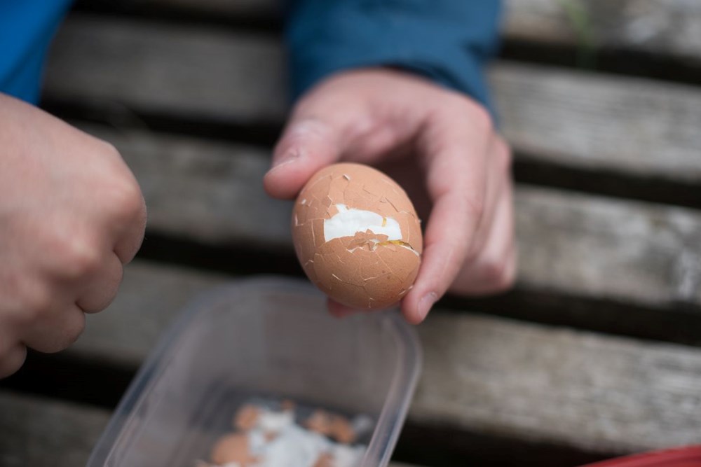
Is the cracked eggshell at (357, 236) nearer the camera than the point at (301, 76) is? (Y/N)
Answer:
Y
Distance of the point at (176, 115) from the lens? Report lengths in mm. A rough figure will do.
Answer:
Maybe 456 millimeters.
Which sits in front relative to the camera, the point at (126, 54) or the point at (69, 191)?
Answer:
The point at (69, 191), I think.
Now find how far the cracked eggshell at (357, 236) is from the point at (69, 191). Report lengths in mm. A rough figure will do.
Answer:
Just about 94 millimeters.
